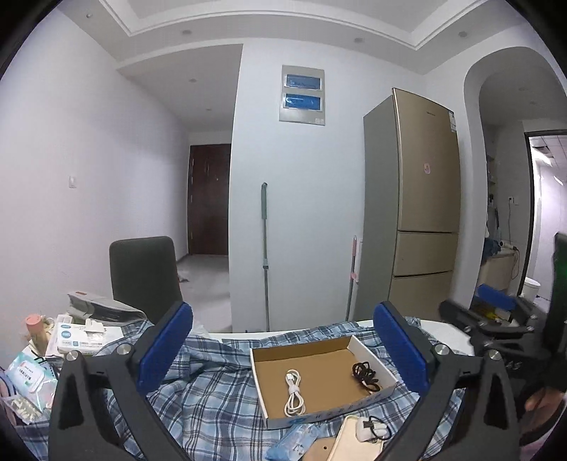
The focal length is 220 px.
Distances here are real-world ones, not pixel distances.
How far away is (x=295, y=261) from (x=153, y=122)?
258.0 cm

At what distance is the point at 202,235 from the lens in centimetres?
406.1

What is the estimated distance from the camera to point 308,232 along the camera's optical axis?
1.492m

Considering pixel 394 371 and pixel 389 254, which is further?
pixel 389 254

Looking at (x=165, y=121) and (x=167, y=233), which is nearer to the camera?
(x=165, y=121)

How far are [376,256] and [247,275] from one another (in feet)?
2.873

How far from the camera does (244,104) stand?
1.314 m

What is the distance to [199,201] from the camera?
3.957 metres

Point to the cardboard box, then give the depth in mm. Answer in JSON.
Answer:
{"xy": [264, 356], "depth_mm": 412}

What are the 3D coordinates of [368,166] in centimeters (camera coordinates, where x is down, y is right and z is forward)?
(-51.2, 59.5, 137.9)

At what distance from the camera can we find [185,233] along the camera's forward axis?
12.944 feet

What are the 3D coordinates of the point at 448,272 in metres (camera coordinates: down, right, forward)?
(0.215, 1.062, 1.096)

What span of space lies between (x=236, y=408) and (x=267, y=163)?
137.4 centimetres

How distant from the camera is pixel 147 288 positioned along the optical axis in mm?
901

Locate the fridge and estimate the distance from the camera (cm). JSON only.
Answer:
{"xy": [422, 199], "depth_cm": 100.2}

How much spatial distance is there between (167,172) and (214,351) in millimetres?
3319

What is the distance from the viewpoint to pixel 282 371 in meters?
0.383

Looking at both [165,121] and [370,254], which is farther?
[165,121]

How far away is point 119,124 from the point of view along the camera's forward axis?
1.492 metres
